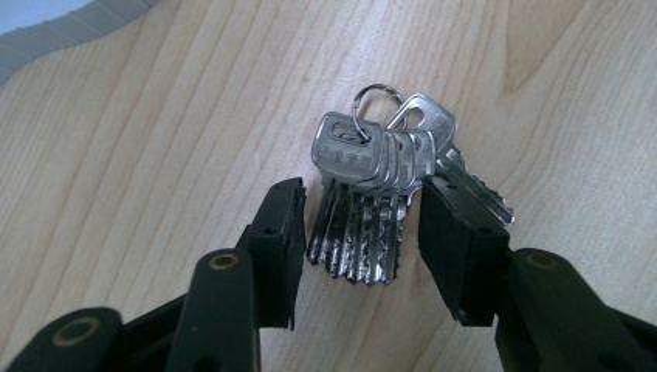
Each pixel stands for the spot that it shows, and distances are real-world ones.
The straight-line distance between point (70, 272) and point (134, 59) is 8.4 centimeters.
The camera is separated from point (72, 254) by 12.7 centimeters.
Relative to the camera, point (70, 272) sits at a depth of 12.7 centimeters.
